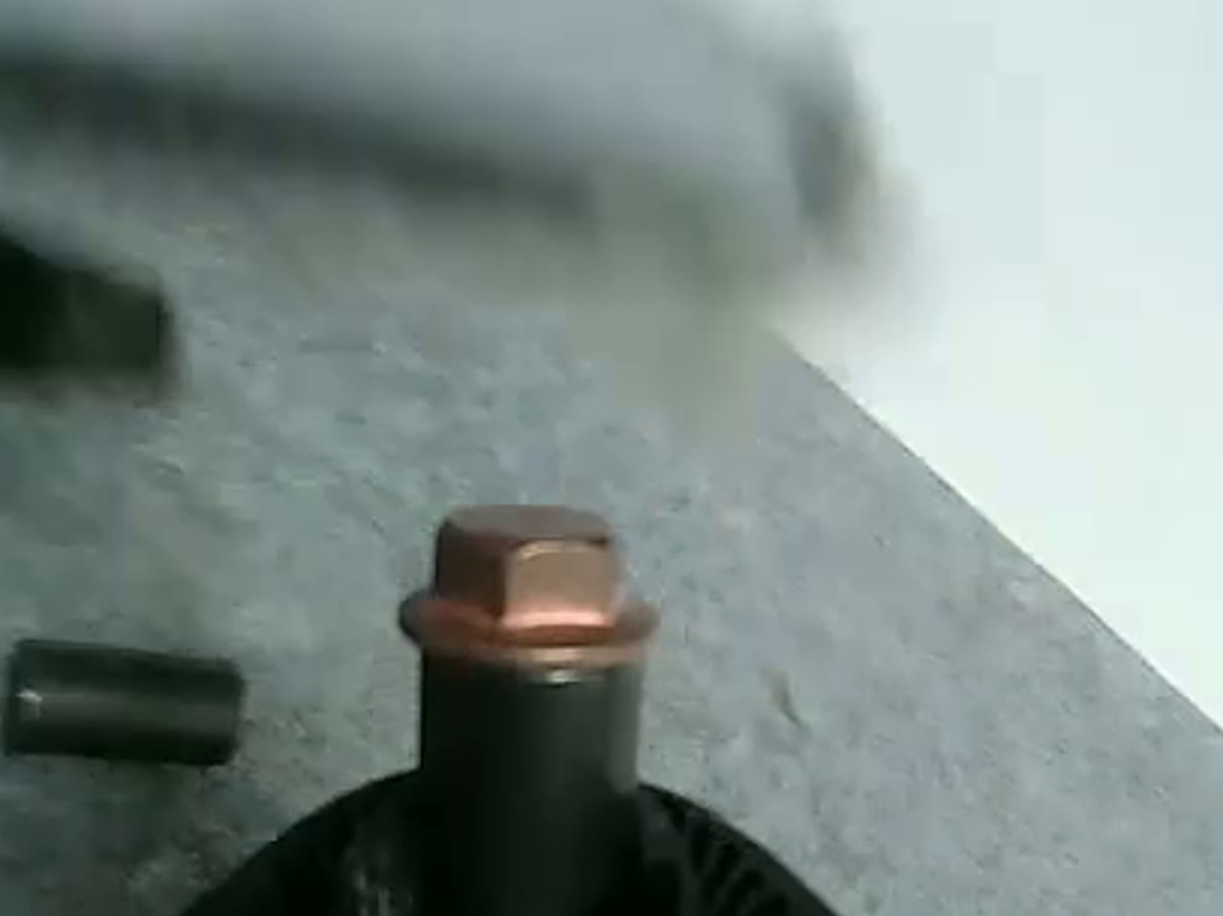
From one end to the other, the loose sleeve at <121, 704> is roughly 3.4 centimeters.
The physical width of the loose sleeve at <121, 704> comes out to 1.7 centimeters.
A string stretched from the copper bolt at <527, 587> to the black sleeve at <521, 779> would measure 1.5 centimeters.
